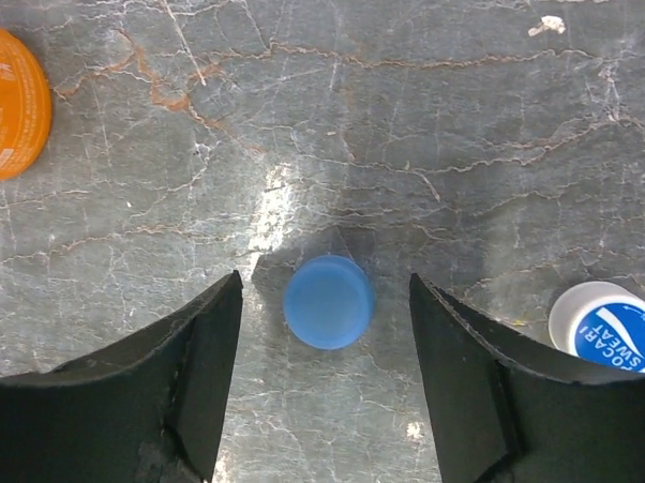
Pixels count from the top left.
With a barrier placed midway between the orange cap located at (x=20, y=97) and the blue cap located at (x=328, y=301), which side of it in the image, right or left, would the arm reach to grab the orange cap located at (x=20, y=97)?
Left

To make the orange cap located at (x=20, y=97)'s bounding box enclose the blue cap located at (x=328, y=301) as well, do you extend it on the left or right side?
Right

